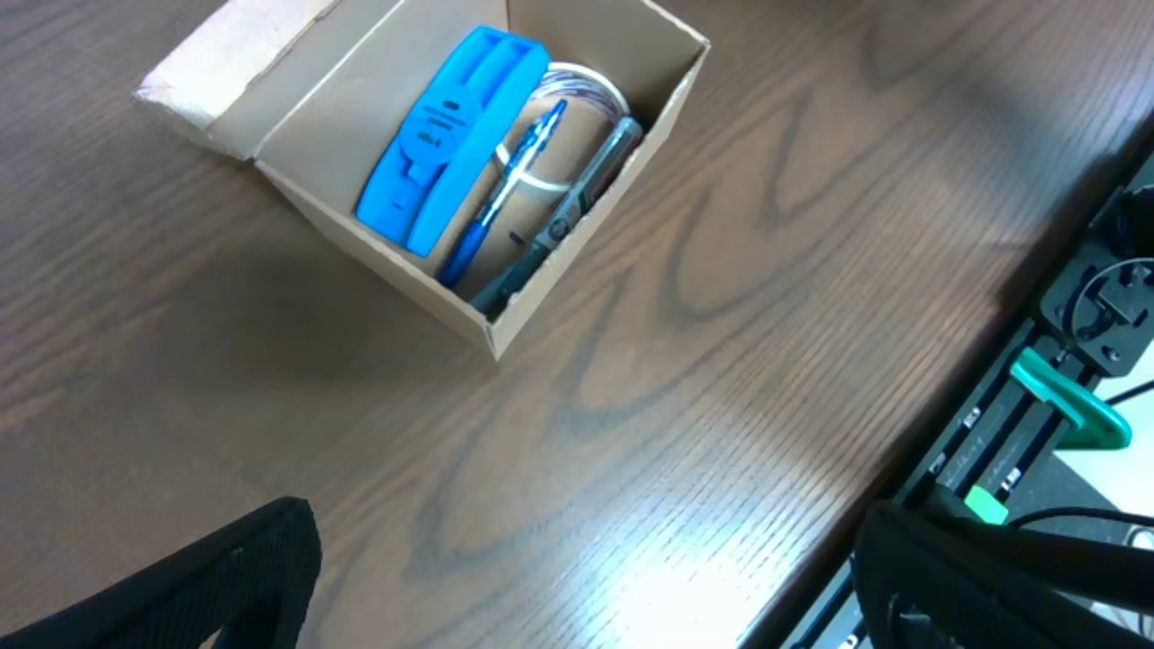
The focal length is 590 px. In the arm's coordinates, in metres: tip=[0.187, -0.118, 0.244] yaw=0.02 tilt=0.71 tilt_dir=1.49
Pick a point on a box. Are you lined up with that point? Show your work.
Box: at (318, 96)
Spot straight below the gripper: (540, 489)
Error right in the picture ≈ -0.112 m
Error up in the picture ≈ 0.180 m
Picture right, in the arm's axes = (cos(yaw), sin(yaw)) = (cos(0.02), sin(0.02)) = (1.000, 0.020)
Picture up, in the arm's axes = (-sin(yaw), cos(yaw)) = (-0.020, 1.000)
Move = error right · picture right + error up · picture up = -0.112 · (1.000, 0.020) + 0.180 · (-0.020, 1.000) = (-0.116, 0.178) m
Goal = tip + move = (0.187, -0.118) + (-0.116, 0.178) = (0.071, 0.060) m
Distance to move = √((-0.116)² + 0.178²) = 0.212 m
Lined up (within 0.02 m)? 0.212 ≥ 0.02, so no
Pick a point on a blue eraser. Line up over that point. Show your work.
Blue eraser: at (458, 123)
Spot straight below the gripper: (540, 489)
Error right in the picture ≈ -0.054 m
Error up in the picture ≈ 0.205 m
Picture right, in the arm's axes = (cos(yaw), sin(yaw)) = (cos(0.02), sin(0.02)) = (1.000, 0.020)
Picture up, in the arm's axes = (-sin(yaw), cos(yaw)) = (-0.020, 1.000)
Move = error right · picture right + error up · picture up = -0.054 · (1.000, 0.020) + 0.205 · (-0.020, 1.000) = (-0.058, 0.204) m
Goal = tip + move = (0.187, -0.118) + (-0.058, 0.204) = (0.129, 0.086) m
Distance to move = √((-0.058)² + 0.204²) = 0.212 m
Lined up before moving (within 0.02 m)? 0.212 ≥ 0.02, so no
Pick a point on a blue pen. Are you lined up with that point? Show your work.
Blue pen: at (534, 137)
Spot straight below the gripper: (540, 489)
Error right in the picture ≈ -0.010 m
Error up in the picture ≈ 0.212 m
Picture right, in the arm's axes = (cos(yaw), sin(yaw)) = (cos(0.02), sin(0.02)) = (1.000, 0.020)
Picture up, in the arm's axes = (-sin(yaw), cos(yaw)) = (-0.020, 1.000)
Move = error right · picture right + error up · picture up = -0.010 · (1.000, 0.020) + 0.212 · (-0.020, 1.000) = (-0.014, 0.212) m
Goal = tip + move = (0.187, -0.118) + (-0.014, 0.212) = (0.173, 0.094) m
Distance to move = √((-0.014)² + 0.212²) = 0.212 m
Lined up (within 0.02 m)? 0.212 ≥ 0.02, so no
